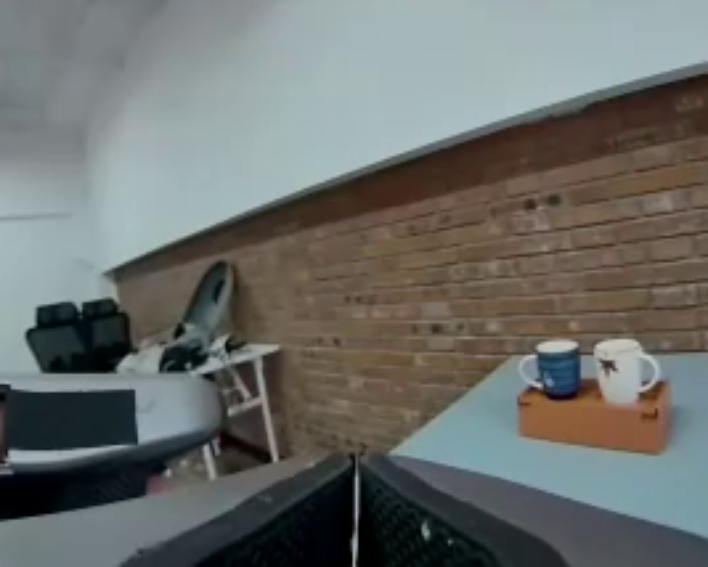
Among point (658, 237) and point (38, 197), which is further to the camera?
point (38, 197)

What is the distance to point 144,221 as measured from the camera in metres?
2.713

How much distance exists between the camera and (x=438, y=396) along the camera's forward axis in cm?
135.7

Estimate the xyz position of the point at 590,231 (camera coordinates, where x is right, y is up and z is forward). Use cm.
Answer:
(61.9, 13.1, 95.9)

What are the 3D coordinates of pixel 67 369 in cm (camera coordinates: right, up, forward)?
(-204.5, -63.6, 249.9)

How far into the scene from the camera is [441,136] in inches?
42.02

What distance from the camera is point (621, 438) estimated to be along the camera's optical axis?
0.548m

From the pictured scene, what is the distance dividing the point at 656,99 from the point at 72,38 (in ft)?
11.929

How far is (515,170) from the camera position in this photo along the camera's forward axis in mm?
1071

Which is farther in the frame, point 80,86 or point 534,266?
point 80,86

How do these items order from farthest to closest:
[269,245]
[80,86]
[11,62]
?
[80,86] > [11,62] > [269,245]

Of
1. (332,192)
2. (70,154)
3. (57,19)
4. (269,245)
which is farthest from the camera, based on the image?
(70,154)

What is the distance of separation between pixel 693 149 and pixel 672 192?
4.52 inches

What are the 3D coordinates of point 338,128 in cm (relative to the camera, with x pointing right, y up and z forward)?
(-5.5, 53.7, 132.7)

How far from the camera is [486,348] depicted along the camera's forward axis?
3.978 ft

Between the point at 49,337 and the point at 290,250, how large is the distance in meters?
2.075

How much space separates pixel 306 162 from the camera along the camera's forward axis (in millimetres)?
1459

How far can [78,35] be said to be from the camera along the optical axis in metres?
2.402

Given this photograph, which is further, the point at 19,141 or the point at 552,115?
the point at 19,141

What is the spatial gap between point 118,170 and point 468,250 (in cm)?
316.6

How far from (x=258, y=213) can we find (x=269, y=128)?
470 millimetres

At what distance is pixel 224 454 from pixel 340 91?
2.176 m

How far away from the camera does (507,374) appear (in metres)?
1.012
